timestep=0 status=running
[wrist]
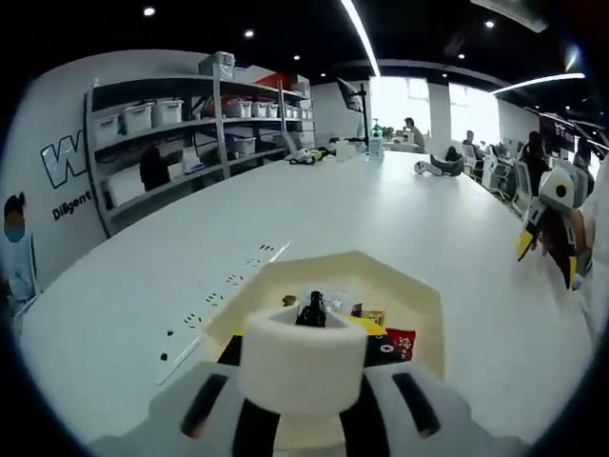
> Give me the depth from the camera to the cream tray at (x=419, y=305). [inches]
6.6 in.
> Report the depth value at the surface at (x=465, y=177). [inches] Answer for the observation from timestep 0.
28.0 in.
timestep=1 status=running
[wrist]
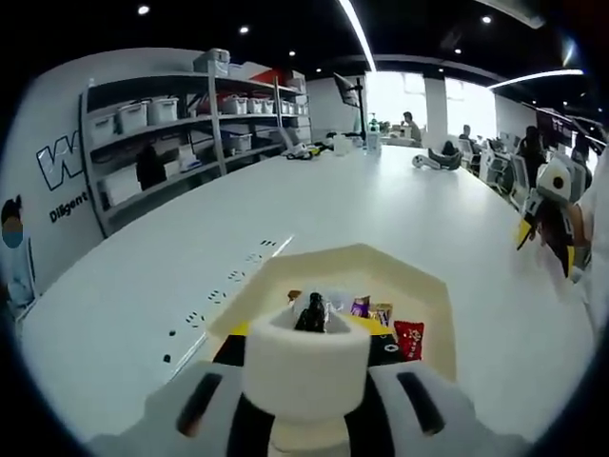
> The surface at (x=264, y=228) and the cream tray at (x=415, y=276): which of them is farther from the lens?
The surface at (x=264, y=228).
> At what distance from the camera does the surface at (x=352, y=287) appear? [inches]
8.2 in.
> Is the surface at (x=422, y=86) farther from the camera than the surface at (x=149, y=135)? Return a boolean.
True
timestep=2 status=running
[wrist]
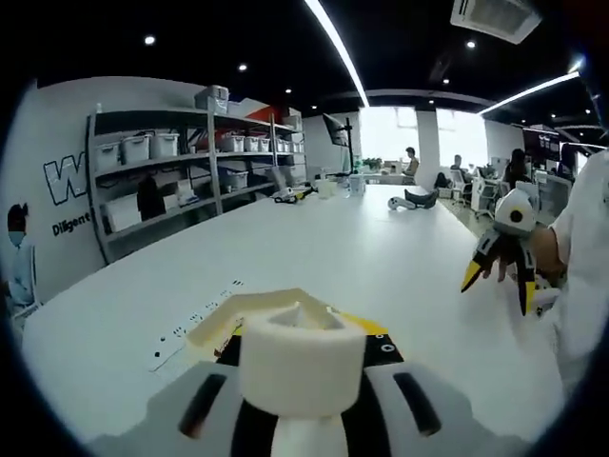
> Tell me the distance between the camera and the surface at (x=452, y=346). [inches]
7.0 in.
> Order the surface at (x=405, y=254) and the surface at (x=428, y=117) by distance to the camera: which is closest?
The surface at (x=405, y=254).
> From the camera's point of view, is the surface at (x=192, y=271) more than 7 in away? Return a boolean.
True
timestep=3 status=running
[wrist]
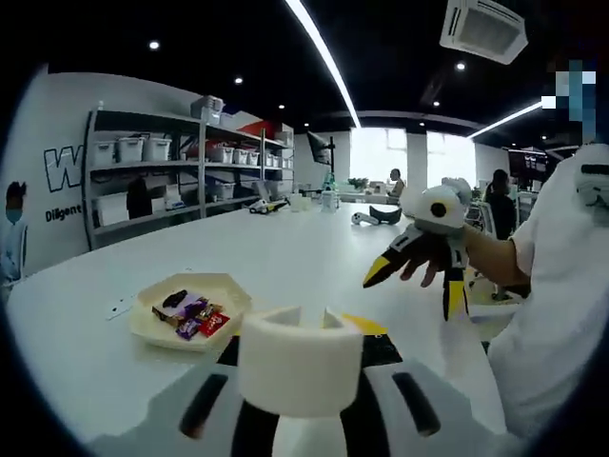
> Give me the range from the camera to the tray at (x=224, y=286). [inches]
13.3 in.
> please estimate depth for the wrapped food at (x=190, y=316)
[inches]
9.5 in.
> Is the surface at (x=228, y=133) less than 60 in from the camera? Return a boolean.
False
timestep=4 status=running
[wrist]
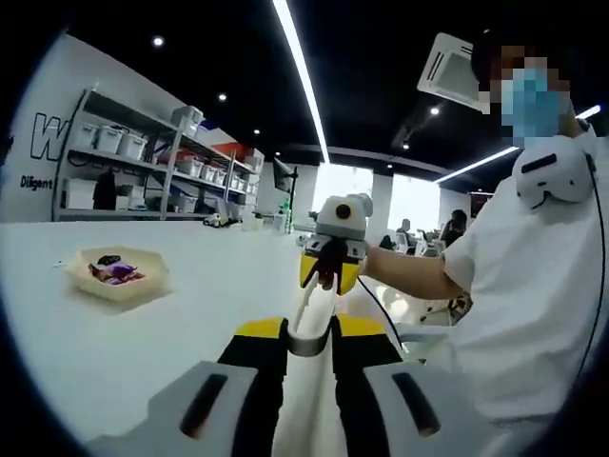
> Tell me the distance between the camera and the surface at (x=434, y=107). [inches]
86.1 in.
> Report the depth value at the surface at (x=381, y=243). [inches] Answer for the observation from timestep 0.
12.2 in.
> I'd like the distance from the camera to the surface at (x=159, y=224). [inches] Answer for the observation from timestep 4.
36.1 in.
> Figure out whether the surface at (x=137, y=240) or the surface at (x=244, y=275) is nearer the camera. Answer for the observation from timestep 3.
The surface at (x=244, y=275).
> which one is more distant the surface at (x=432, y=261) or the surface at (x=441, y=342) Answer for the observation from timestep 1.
The surface at (x=432, y=261).
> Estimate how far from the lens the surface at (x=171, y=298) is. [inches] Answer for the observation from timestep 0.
8.5 in.
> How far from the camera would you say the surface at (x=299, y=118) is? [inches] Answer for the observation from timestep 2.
170.1 in.
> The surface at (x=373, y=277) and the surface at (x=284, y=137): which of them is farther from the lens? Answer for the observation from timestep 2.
The surface at (x=284, y=137).
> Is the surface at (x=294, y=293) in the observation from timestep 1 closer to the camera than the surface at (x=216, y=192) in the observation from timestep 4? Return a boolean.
True
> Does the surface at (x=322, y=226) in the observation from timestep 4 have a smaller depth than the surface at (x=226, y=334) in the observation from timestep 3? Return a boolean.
False
